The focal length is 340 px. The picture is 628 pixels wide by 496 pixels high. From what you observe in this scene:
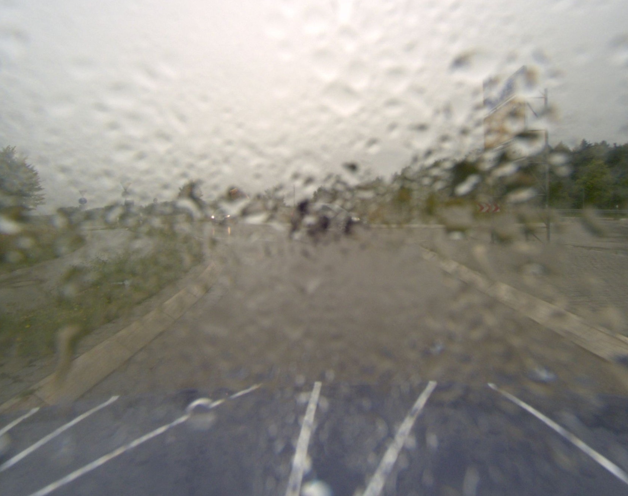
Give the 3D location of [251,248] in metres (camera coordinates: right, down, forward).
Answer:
(-2.29, -0.05, 12.58)

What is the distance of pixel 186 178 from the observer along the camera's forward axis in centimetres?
4703

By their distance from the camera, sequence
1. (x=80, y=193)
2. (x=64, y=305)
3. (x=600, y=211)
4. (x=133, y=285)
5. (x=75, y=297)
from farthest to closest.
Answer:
(x=600, y=211), (x=80, y=193), (x=133, y=285), (x=75, y=297), (x=64, y=305)

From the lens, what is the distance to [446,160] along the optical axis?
238ft

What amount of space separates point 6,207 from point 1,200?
1454 millimetres

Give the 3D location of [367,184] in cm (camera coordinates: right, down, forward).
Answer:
(501, -598, 3100)

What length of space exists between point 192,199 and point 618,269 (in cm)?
4681

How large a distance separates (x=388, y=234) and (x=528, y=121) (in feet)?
28.1

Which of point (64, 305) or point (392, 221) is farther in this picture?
point (392, 221)

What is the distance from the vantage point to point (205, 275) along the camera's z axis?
24.8ft

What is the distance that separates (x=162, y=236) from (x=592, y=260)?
14.3m

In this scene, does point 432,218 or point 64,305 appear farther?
point 432,218

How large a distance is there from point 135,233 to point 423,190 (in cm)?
2187

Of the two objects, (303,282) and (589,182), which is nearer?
(303,282)

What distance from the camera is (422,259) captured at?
908 centimetres

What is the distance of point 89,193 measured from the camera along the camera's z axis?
29638mm

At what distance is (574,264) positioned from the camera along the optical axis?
7059 millimetres

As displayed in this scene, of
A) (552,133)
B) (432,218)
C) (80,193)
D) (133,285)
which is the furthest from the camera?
(80,193)

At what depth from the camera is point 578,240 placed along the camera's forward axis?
12428mm

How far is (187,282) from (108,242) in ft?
30.5

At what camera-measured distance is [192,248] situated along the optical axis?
35.8 feet

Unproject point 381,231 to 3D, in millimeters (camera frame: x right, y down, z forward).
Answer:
(3359, -861, 16794)

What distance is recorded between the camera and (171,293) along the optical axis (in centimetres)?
622
